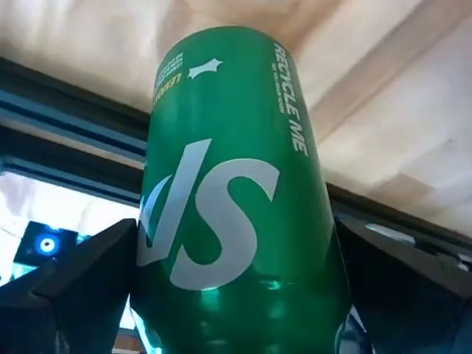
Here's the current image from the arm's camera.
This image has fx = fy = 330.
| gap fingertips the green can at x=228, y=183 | 29 millimeters |
